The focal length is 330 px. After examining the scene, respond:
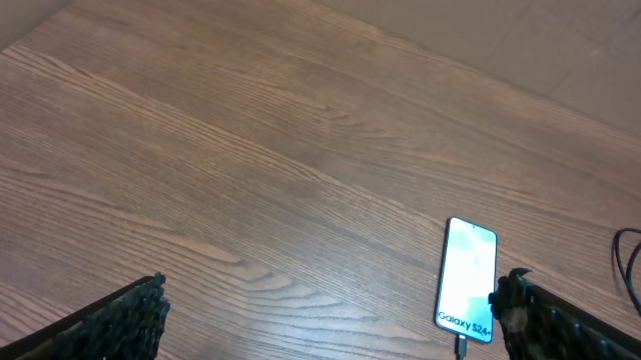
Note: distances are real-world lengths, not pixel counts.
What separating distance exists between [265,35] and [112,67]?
25.9cm

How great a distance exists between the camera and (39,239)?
36.9 cm

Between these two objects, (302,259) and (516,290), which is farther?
(302,259)

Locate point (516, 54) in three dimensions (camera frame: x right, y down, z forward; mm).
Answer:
(375, -243, 620)

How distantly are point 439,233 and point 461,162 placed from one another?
142 millimetres

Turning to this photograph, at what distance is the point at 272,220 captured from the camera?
43.2 cm

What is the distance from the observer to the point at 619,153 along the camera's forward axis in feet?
2.050

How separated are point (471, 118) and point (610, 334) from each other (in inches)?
23.25

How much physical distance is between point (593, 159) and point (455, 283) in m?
0.413

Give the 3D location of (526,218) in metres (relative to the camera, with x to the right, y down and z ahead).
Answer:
(0.324, 0.060, 0.511)

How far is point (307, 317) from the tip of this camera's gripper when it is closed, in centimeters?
31.6

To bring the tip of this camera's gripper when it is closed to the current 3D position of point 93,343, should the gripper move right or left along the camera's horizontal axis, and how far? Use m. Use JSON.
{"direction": "left", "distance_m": 0.046}

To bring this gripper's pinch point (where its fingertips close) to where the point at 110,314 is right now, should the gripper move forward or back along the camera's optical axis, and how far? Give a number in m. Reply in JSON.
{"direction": "back", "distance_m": 0.023}

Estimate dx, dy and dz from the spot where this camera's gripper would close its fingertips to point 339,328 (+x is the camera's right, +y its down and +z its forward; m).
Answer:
(0.022, 0.142, 0.289)

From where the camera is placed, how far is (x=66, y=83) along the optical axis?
1.549 feet

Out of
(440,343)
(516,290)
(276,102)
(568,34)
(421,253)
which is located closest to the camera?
(516,290)

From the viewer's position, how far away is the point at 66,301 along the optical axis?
0.345m

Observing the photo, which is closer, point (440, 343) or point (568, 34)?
point (440, 343)

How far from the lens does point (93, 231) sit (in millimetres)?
383

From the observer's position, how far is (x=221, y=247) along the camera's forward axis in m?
0.403

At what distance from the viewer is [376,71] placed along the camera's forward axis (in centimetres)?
60.7

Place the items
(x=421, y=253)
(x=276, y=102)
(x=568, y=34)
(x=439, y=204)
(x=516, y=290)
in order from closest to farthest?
(x=516, y=290) < (x=421, y=253) < (x=439, y=204) < (x=276, y=102) < (x=568, y=34)

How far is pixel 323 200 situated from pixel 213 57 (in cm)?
31.3

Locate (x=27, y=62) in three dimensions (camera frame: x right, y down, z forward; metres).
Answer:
(-0.434, -0.175, 0.477)

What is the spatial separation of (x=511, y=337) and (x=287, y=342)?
1.073 ft

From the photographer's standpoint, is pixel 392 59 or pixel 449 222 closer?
pixel 449 222

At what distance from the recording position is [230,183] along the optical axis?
0.446 meters
